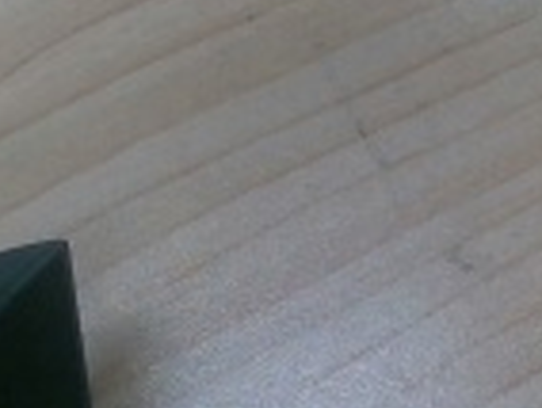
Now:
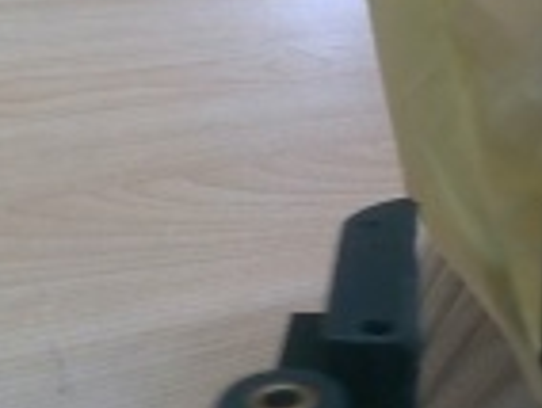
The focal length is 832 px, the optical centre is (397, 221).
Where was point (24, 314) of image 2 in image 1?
out of view
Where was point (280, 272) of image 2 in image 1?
out of view
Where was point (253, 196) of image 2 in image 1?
out of view
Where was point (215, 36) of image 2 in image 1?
out of view
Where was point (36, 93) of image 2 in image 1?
out of view
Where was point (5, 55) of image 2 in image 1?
out of view
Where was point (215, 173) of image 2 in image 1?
out of view
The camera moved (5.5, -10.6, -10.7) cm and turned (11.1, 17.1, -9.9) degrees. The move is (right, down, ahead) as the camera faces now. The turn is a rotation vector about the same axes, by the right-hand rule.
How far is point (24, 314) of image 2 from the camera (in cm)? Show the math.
Match in image 1: out of view, so can't triangulate
Estimated depth ≈ 26.6 cm
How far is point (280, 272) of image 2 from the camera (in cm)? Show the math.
Match in image 1: out of view, so can't triangulate
Estimated depth ≈ 30.8 cm
